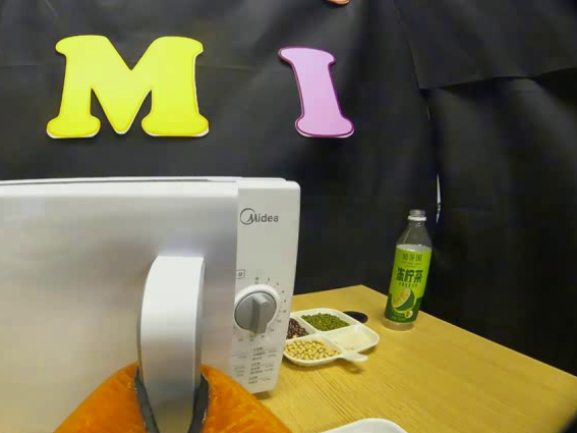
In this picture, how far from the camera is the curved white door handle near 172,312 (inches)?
It's 3.6 inches away.
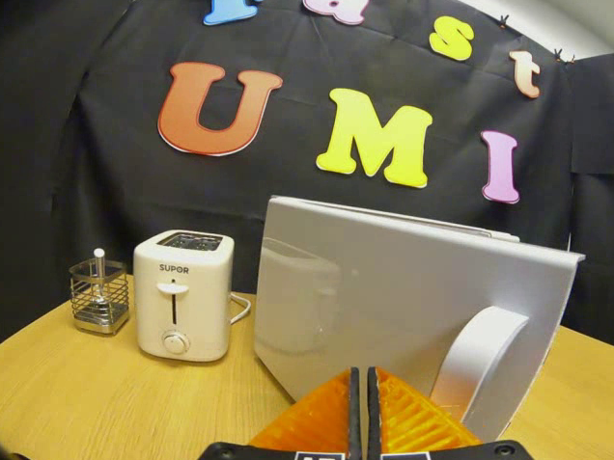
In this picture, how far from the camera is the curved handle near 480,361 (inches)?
It's 4.0 inches away.
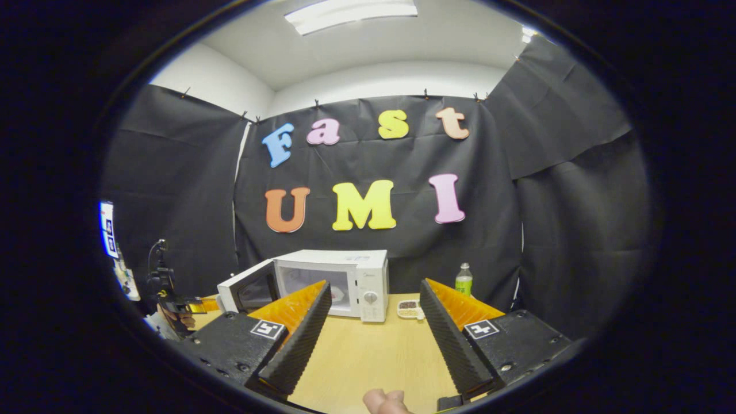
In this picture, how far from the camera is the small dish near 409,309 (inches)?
It's 24.3 inches away.
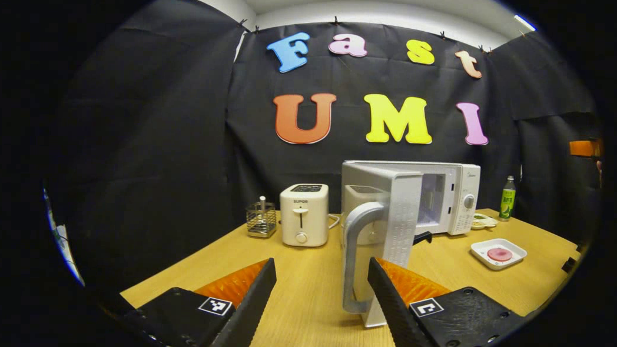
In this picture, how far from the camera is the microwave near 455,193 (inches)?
It's 15.5 inches away.
